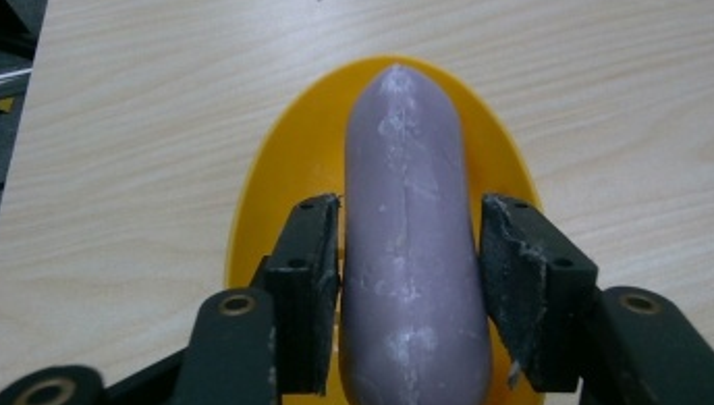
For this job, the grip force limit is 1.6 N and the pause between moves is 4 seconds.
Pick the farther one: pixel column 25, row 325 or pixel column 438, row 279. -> pixel column 25, row 325
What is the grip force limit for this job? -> 1.6 N
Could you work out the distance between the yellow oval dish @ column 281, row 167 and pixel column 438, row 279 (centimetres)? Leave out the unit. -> 7.0
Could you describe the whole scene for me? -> A smooth, greyish-purple object with a rounded, tapering end sits between two black gripper jaws. Behind it is a yellow oval dish on a pale wood-grain surface. A dark area shows at the upper left edge.
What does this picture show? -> It shows a long greyish-purple object between the black jaws of a gripper, over a yellow dish on a light wood-grain surface.
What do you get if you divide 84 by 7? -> 84 divided by 7 is 12.
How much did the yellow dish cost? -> I can't tell its price from a photo.
